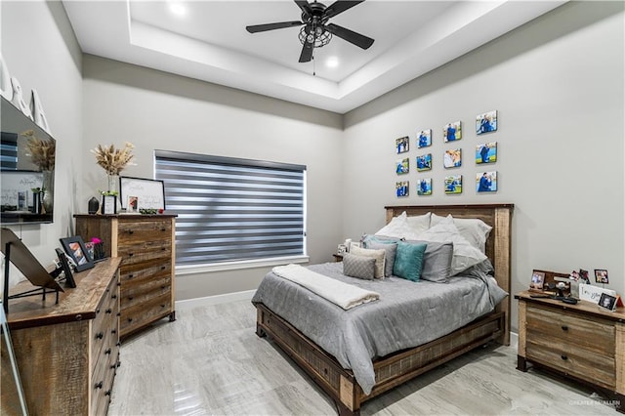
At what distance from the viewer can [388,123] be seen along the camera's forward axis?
439 cm

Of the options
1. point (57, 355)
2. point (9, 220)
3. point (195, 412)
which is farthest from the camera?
point (195, 412)

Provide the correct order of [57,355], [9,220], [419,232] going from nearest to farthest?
[57,355] < [9,220] < [419,232]

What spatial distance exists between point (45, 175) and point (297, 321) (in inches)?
81.2

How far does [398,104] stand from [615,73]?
228cm

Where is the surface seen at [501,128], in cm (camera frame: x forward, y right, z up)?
(303, 200, 84)

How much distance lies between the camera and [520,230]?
2.87 meters

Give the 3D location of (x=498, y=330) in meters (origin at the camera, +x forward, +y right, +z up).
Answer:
(2.87, 1.87, -1.23)

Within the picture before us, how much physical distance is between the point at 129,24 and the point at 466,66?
12.1 feet

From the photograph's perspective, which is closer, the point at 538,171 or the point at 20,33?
the point at 20,33

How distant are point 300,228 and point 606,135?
3814 millimetres

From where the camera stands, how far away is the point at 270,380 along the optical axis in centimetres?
230

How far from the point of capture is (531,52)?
2.80 metres

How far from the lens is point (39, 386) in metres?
1.12

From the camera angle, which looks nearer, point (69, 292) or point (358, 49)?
point (69, 292)

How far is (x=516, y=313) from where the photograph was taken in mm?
2900

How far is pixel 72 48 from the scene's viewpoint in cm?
289

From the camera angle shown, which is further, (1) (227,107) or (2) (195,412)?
(1) (227,107)

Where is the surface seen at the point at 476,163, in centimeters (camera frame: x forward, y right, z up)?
(325, 186, 50)

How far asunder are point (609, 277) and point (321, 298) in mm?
2333

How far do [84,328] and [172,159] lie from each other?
309 cm

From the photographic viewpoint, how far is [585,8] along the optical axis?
2.46 metres

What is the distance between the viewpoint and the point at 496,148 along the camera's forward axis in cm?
307
